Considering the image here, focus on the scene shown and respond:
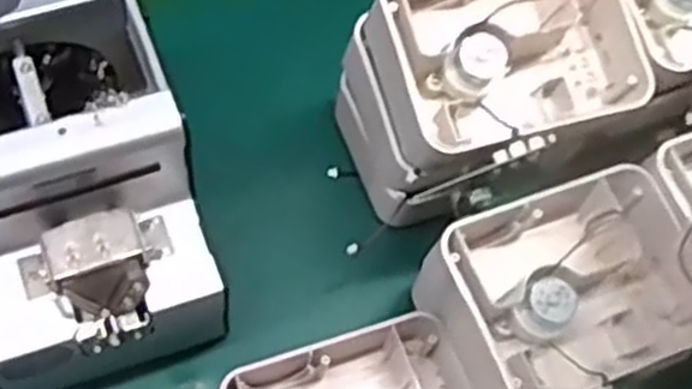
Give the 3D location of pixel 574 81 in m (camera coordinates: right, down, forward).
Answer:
(0.125, -0.062, 0.497)

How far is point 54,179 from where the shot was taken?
389mm

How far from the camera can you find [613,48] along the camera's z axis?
0.497 m

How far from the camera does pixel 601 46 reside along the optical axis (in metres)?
0.497

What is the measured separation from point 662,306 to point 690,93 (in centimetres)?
11.4

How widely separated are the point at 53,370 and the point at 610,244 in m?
0.302

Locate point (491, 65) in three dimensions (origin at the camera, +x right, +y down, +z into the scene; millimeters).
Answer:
(74, -66, 460)

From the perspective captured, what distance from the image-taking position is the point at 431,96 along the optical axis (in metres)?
0.475

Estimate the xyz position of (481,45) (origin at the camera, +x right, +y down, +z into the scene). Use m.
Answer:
(0.068, -0.076, 0.457)

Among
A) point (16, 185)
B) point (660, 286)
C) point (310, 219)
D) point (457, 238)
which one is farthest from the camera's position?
point (310, 219)

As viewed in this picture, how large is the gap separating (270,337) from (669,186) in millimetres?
232

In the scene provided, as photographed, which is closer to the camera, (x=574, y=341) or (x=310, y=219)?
(x=574, y=341)

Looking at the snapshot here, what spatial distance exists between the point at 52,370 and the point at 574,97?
1.029 ft

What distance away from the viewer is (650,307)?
1.610ft

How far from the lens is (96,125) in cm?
38.9

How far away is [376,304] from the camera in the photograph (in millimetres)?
521

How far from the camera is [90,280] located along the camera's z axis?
40.6cm

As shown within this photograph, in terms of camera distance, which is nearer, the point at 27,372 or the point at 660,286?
the point at 27,372

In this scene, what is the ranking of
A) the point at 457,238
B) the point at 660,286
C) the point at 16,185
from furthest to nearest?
the point at 660,286, the point at 457,238, the point at 16,185

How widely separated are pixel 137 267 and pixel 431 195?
0.183 metres

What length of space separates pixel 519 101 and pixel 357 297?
14.5cm

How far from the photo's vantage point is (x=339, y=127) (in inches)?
22.04

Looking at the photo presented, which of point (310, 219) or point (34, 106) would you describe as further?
point (310, 219)
